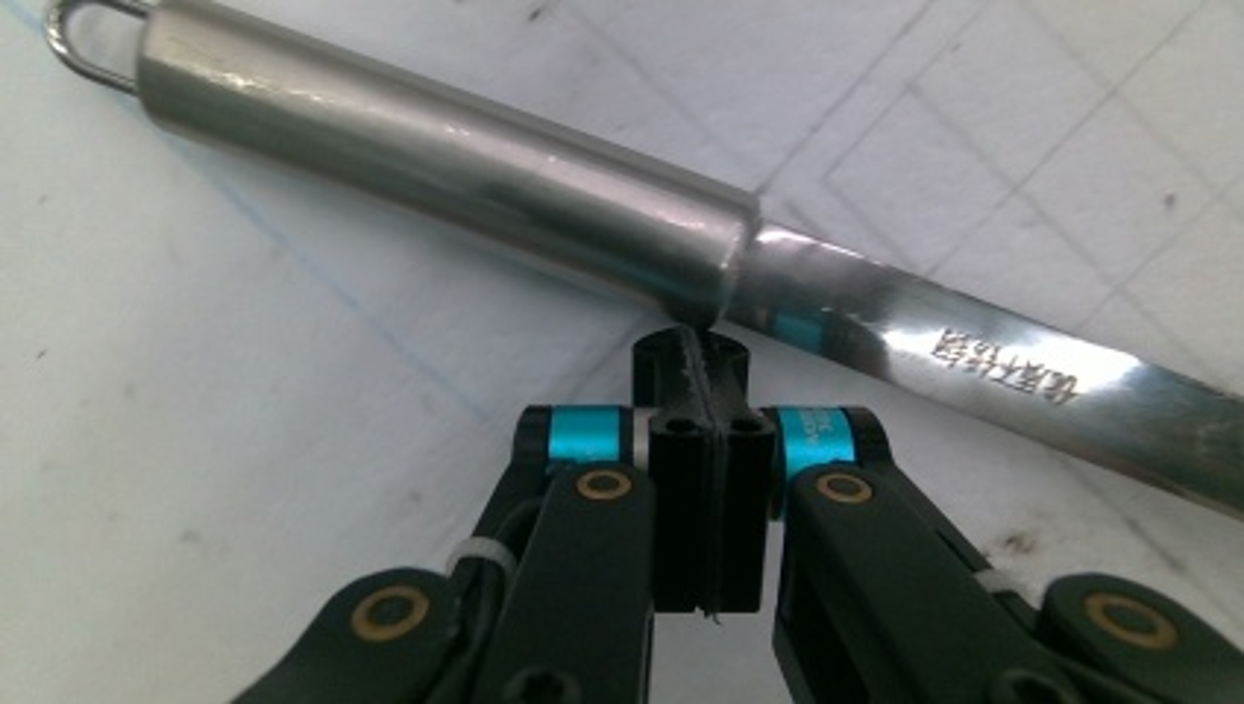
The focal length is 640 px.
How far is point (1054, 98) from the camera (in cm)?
10.1
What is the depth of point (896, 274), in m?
0.10
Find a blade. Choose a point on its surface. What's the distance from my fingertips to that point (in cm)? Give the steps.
Where the fingertips would meet: pixel (676, 394), depth: about 11.4 cm
Blade: pixel (1069, 391), depth: about 10.1 cm
Ahead = object depth - fingertip depth = 10.1 - 11.4 = -1.3 cm
Right of the fingertips: about 6.2 cm
Down from the fingertips: about -0.1 cm
Straight-line distance = sqrt(ahead^2 + right^2 + down^2) = sqrt((-1.3)^2 + 6.2^2 + (-0.1)^2) = 6.3 cm
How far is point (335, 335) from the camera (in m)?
0.12
